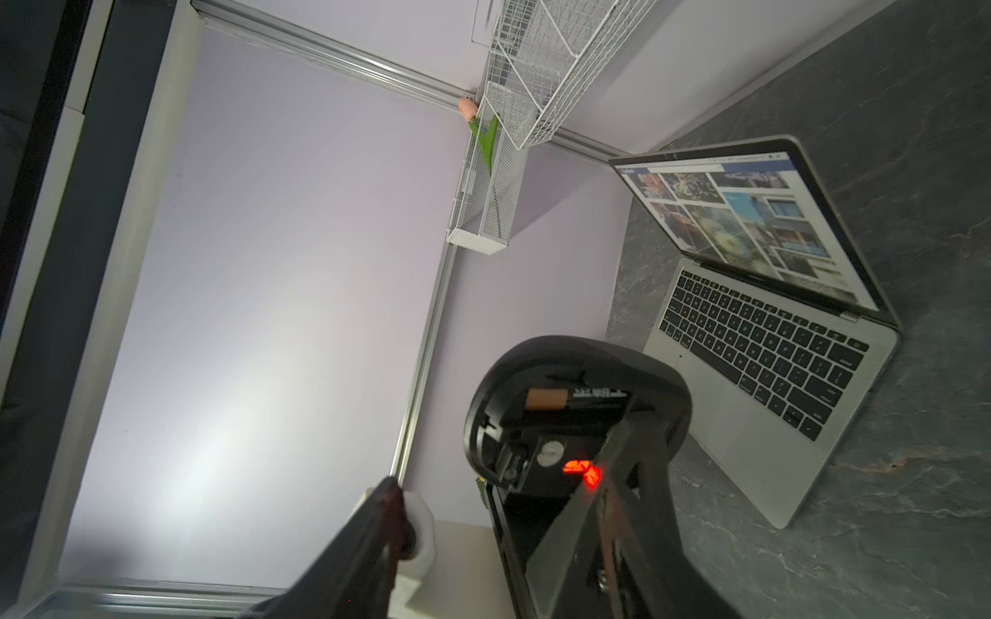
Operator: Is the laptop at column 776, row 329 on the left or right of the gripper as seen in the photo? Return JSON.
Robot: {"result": "right"}
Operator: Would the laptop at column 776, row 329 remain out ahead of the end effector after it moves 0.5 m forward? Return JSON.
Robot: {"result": false}
